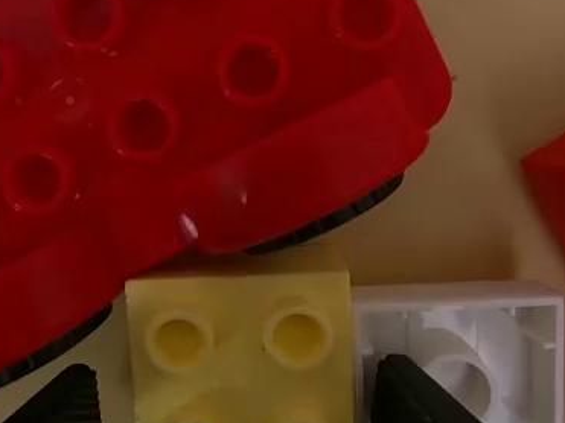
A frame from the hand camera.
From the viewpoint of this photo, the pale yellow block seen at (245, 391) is 8.2 centimeters away.
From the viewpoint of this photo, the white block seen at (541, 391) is 9.6 centimeters away.
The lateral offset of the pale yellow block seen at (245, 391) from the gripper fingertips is 0.1 centimeters right.
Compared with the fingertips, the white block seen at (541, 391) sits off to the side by 4.9 centimeters right.
